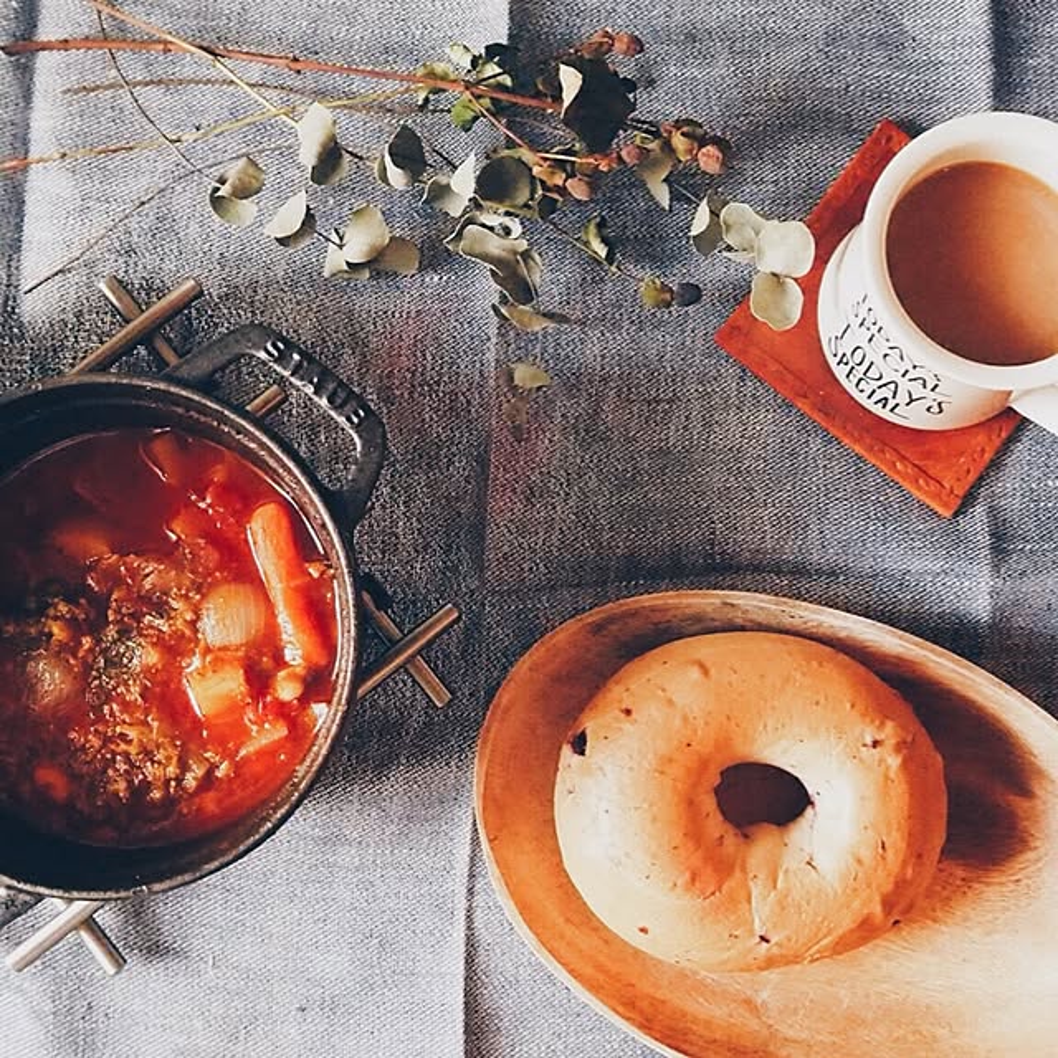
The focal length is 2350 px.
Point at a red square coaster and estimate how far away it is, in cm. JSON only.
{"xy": [815, 379], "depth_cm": 65.7}
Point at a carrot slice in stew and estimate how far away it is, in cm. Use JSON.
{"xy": [286, 586], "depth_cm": 60.5}
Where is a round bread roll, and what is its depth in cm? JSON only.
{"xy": [748, 867], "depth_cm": 62.6}
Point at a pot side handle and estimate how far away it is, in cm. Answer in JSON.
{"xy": [309, 386], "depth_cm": 58.5}
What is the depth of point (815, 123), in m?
0.665
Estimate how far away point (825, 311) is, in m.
0.644
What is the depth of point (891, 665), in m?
0.651
